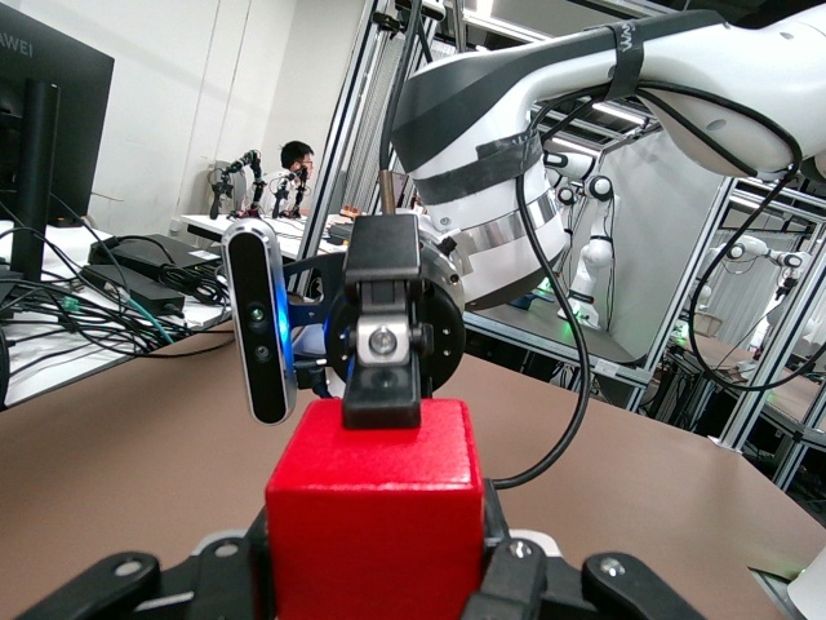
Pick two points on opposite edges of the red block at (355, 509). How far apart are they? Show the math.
Physical span ≈ 4.9 cm
Opposite edges: (267, 509), (483, 509)
Span in the image = 483 - 267 = 216 px
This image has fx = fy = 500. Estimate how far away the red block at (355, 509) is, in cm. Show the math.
Distance from the camera = focal length * physical span / span in the image = 500 * 4.9 / 216 = 11.3 cm
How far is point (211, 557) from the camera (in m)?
0.111
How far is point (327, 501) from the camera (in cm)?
11.0
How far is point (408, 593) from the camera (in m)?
0.114
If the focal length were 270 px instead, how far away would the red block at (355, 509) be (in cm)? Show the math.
Distance from the camera = focal length * physical span / span in the image = 270 * 4.9 / 216 = 6.1 cm
